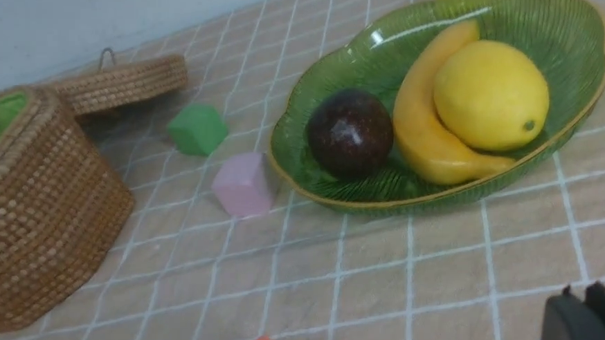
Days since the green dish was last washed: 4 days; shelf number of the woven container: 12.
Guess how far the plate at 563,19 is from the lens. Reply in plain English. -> Approximately 46.9 centimetres.
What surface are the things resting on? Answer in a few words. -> A checked tablecloth
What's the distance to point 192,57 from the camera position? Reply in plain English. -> I'd estimate 79.6 centimetres.
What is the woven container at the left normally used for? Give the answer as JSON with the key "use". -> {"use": "storing or carrying things"}
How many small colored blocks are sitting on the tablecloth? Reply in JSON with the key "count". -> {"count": 2}
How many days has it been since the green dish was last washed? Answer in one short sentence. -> The green dish was last washed 4 days ago.
